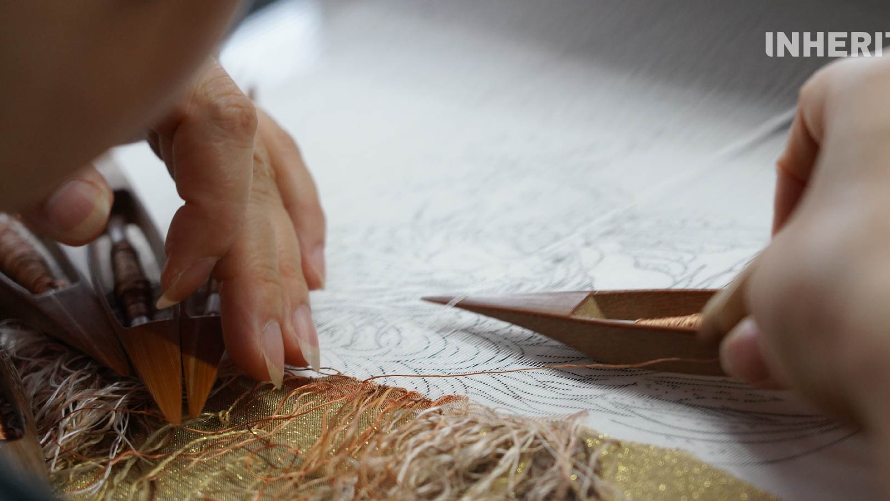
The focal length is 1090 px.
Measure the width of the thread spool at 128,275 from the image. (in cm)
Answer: 0.9 cm
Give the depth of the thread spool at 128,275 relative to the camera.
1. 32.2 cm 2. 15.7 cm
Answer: 1
